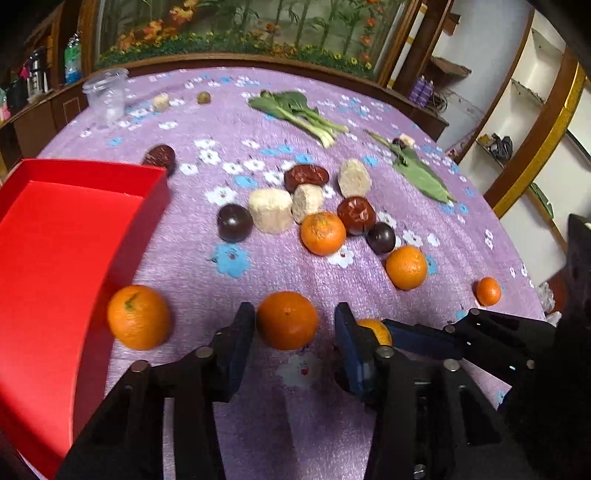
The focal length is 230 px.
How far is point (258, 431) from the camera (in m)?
0.092
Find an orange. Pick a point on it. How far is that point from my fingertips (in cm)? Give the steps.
Where the fingertips would meet: pixel (294, 308), depth ≈ 13.1 cm
Orange: pixel (287, 319), depth ≈ 11.1 cm
Ahead = object depth - fingertip depth = 11.1 - 13.1 = -2.0 cm
Right of the fingertips ≈ -0.4 cm
Down from the fingertips ≈ 0.1 cm
Straight-line distance = sqrt(ahead^2 + right^2 + down^2) = sqrt((-2.0)^2 + (-0.4)^2 + 0.1^2) = 2.0 cm
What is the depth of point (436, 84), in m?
1.068
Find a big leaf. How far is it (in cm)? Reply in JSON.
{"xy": [421, 174], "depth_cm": 29.6}
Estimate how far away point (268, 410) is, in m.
0.100
